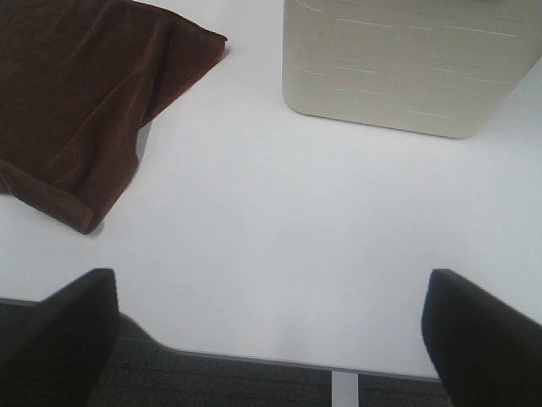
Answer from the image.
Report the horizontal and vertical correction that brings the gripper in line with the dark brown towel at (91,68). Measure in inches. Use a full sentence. Aiming the tool tip at the dark brown towel at (91,68) without moving forward requires 7.5 in left and 1.1 in up.
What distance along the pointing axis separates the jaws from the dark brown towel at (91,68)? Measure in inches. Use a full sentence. In the gripper's forward direction, the gap from the tips to the dark brown towel at (91,68) measures 15.2 in.
